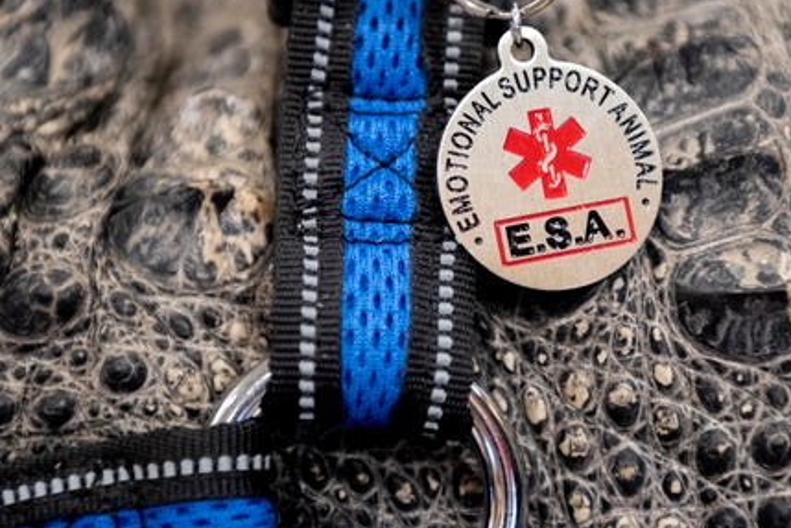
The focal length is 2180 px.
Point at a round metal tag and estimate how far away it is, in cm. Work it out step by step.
Location: (548, 172)
Edge pixels: (506, 34), (583, 285)
Size in the image = √((583 - 506)² + (285 - 34)²) = 263 px
Real size ≈ 3.7 cm
Distance = focal length · real size / size in the image = 2180 · 3.7 / 263 = 30.7 cm
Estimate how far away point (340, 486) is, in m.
0.314
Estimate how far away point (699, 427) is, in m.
0.313
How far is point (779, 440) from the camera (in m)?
0.313
